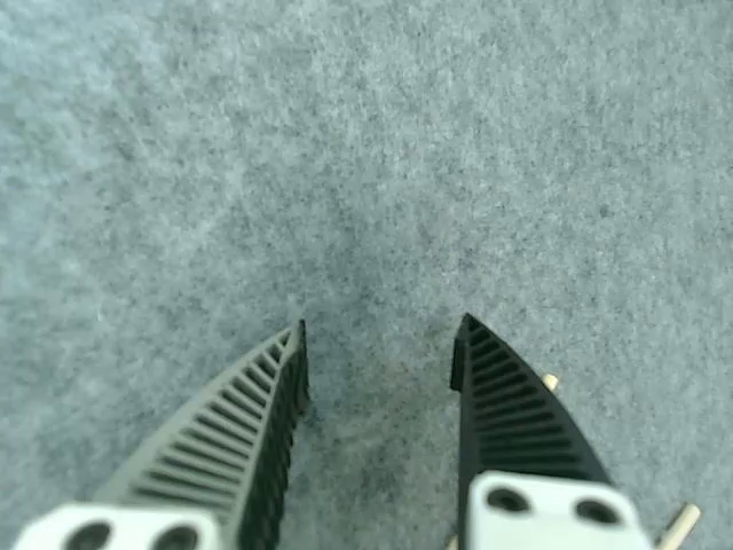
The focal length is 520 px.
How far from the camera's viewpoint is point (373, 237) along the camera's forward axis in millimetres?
132

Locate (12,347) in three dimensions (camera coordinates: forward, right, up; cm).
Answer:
(9.2, -6.3, -1.3)

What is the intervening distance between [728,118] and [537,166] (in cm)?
12.5

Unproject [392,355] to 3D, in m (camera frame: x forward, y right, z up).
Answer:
(0.136, 0.007, -0.021)

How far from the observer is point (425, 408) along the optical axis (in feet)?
0.469

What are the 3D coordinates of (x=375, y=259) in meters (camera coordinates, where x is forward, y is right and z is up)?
(0.132, 0.002, 0.004)

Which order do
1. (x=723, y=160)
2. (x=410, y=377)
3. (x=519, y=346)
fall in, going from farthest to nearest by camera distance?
(x=723, y=160), (x=519, y=346), (x=410, y=377)

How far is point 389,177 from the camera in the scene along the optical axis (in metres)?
0.134

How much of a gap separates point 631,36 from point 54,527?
0.215 metres

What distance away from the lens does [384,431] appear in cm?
13.6

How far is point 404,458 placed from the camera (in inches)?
5.50

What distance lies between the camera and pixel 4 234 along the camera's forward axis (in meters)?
0.091

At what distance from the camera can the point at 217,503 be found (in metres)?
0.076

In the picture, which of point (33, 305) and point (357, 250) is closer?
point (33, 305)

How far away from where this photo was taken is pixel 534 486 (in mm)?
74

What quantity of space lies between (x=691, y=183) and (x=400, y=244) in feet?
0.478

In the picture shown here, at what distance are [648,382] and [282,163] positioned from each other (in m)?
0.165

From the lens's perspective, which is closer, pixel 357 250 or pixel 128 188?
pixel 128 188

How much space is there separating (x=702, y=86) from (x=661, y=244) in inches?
2.79

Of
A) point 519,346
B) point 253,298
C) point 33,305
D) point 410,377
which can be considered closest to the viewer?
point 33,305

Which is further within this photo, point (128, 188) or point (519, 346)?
point (519, 346)

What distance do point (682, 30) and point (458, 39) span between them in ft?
0.389

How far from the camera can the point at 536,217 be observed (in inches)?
6.43
